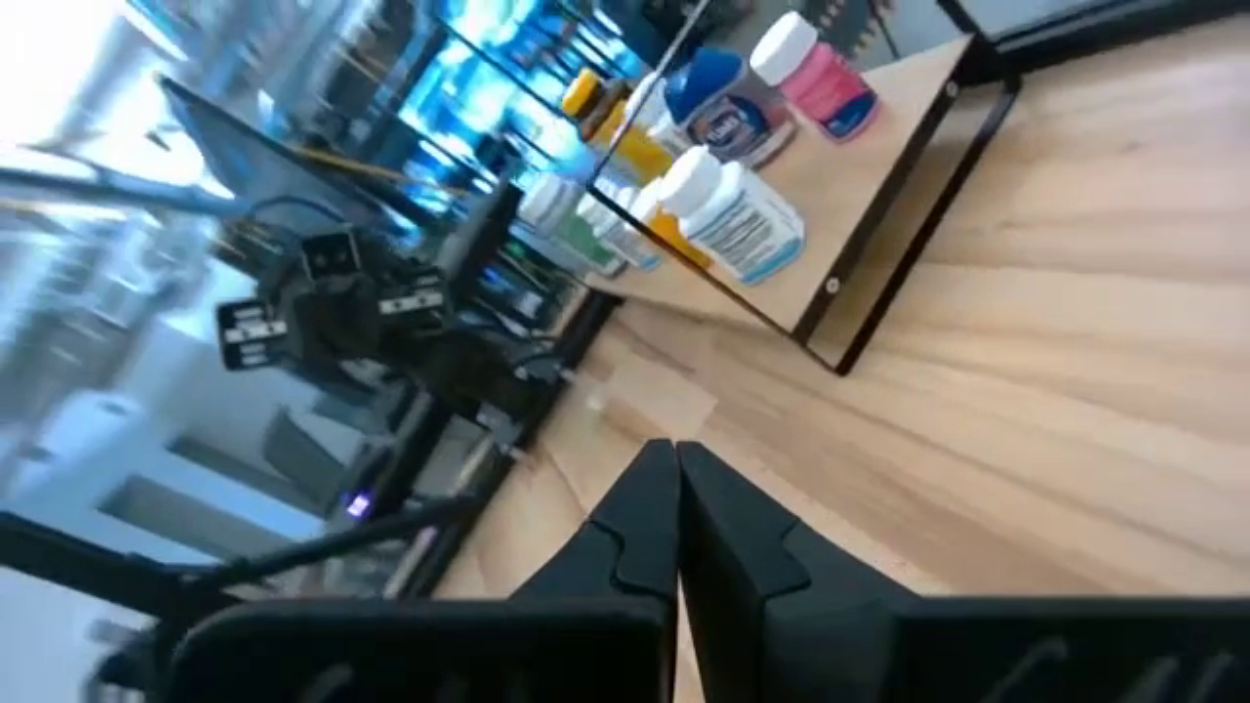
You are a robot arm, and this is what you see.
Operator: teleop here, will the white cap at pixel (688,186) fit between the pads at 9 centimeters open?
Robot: Yes
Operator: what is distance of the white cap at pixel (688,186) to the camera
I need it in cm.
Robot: Approximately 36.3 centimeters
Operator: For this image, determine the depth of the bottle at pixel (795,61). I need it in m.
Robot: Approximately 0.371 meters
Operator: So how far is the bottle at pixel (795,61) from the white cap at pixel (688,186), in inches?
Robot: Approximately 3.9 inches
